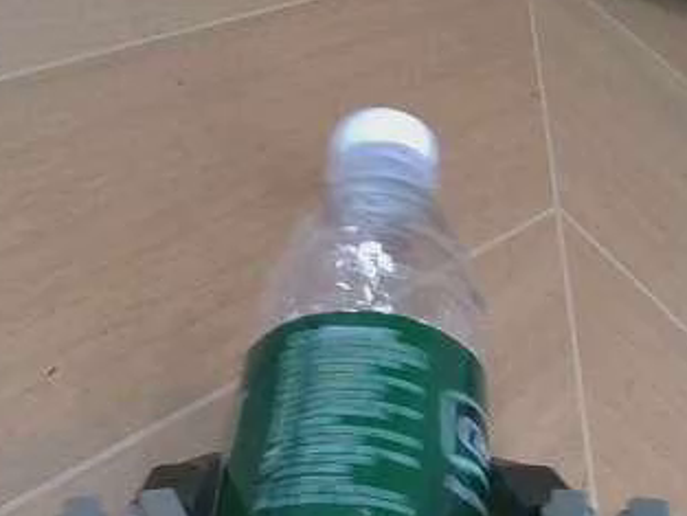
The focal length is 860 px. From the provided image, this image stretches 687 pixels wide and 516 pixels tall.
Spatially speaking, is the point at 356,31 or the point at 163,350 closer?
the point at 163,350

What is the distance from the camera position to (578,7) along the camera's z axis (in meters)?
0.466

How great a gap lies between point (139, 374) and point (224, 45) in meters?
0.166

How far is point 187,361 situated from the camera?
25.3 cm

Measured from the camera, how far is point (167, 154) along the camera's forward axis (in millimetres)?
306

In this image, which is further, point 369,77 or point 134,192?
point 369,77

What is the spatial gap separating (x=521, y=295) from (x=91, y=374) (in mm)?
154

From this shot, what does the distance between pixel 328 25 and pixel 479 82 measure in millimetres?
73

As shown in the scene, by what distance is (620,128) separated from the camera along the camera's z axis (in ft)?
1.325

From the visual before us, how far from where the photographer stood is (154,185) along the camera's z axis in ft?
0.969

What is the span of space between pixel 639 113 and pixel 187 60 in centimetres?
21.6

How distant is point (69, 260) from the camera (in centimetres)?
26.4

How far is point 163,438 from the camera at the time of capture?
0.236m

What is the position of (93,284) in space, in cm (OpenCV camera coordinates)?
(-7.7, 0.8, 26.0)

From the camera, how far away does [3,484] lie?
0.700 feet

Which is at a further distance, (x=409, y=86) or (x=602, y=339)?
(x=409, y=86)

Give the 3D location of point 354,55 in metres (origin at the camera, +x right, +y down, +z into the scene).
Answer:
(0.004, -0.088, 0.378)
